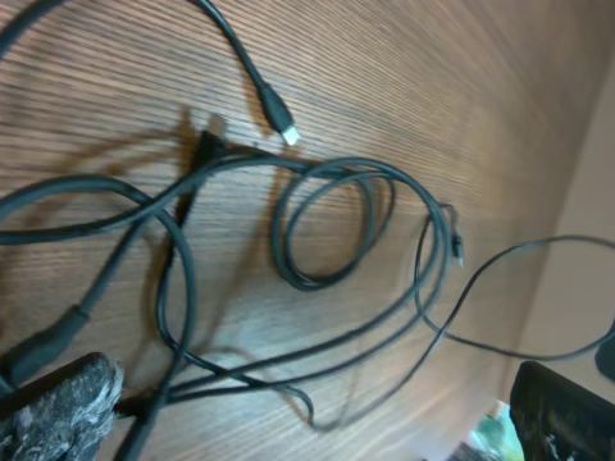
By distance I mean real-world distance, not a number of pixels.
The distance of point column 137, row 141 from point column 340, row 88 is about 4.4 in.
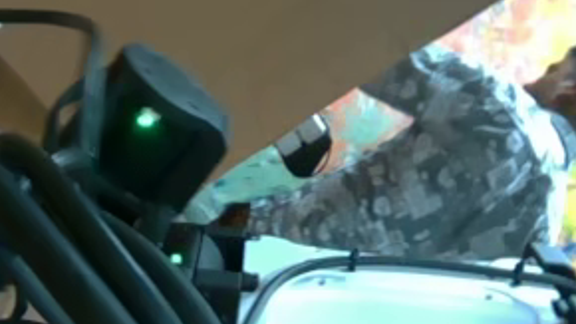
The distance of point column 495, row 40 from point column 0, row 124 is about 81.7 in.
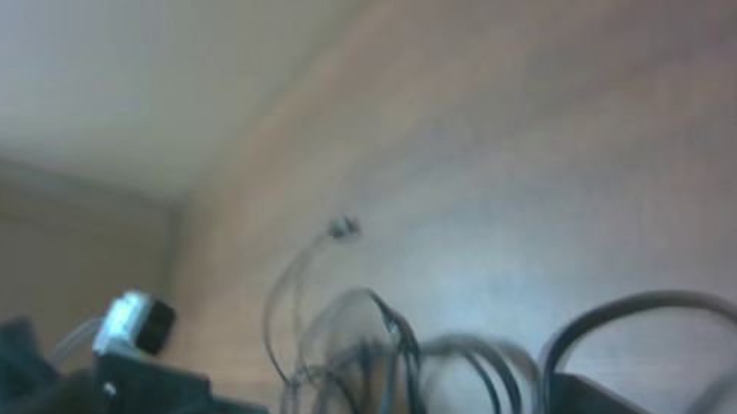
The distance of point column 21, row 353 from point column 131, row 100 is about 18.6 in.
